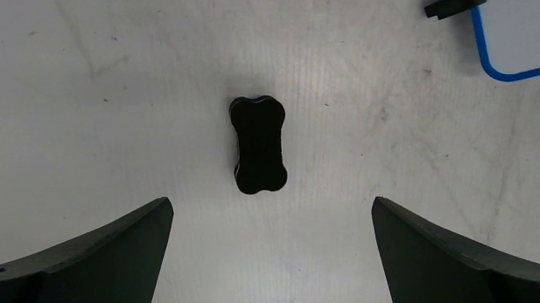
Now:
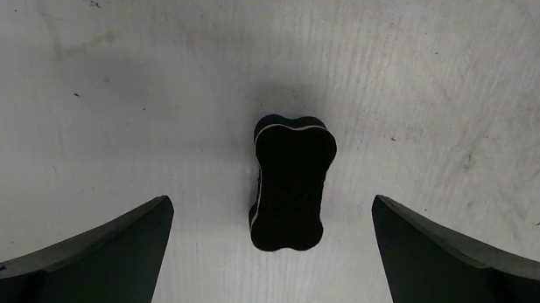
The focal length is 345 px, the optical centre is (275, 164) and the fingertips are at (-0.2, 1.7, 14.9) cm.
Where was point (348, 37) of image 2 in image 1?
[282, 39]
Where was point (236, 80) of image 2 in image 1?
[212, 77]
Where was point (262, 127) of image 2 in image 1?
[233, 104]
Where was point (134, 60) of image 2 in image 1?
[142, 72]
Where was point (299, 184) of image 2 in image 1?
[264, 140]
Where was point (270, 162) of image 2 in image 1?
[242, 127]
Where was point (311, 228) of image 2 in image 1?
[278, 173]
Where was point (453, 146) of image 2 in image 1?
[370, 104]
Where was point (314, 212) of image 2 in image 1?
[278, 160]
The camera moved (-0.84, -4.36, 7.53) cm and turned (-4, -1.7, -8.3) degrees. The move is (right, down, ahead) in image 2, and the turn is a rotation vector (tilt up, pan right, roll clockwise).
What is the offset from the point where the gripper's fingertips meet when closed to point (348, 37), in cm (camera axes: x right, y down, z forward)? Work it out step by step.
Match in image 1: (282, 39)
Lens distortion: small
Without the rotation = (282, 39) rotated by (4, 1.7, 8.3) degrees = (313, 14)
Disparity in x = 313 − 348 = -35 px
Pixels from centre = 313 − 275 = 38 px
Depth = (focal length × move right − pixels from centre × move ahead) / disparity = (345 × (-0.84) − 38 × 7.53) / (-35) = (-289.8 − 286.14) / (-35) = -575.94 / (-35) = 16.5 cm
Right of the camera = (x − centre x) × depth / focal length = (348 − 275) × 16.5 / 345 = 3.5 cm
Down from the camera = (y − centre y) × depth / focal length = (37 − 164) × 16.5 / 345 = -6.1 cm
From the fingertips = (right, down, depth) − fingertips = (3.5, -6.1, 16.5) − (-0.2, 1.7, 14.9) = (3.7, -7.8, 1.6) cm
Is that point where the fingertips would close? no
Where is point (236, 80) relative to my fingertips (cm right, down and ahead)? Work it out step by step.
Match in image 1: (212, 77)
Lens distortion: small
Without the rotation = (212, 77) rotated by (4, 1.7, 8.3) degrees = (236, 44)
Disparity in y = 44 − 80 = -36 px
Pixels from centre = 44 − 164 = -120 px
Depth = (focal length × move down − pixels from centre × move ahead) / disparity = (345 × (-4.36) − (-120) × 7.53) / (-36) = (-1504.2 − (-903.6)) / (-36) = -600.6 / (-36) = 16.7 cm
Right of the camera = (x − centre x) × depth / focal length = (236 − 275) × 16.7 / 345 = -1.9 cm
Down from the camera = (y − centre y) × depth / focal length = (80 − 164) × 16.7 / 345 = -4.1 cm
From the fingertips = (right, down, depth) − fingertips = (-1.9, -4.1, 16.7) − (-0.2, 1.7, 14.9) = (-1.7, -5.8, 1.8) cm
Is that point where the fingertips would close? no
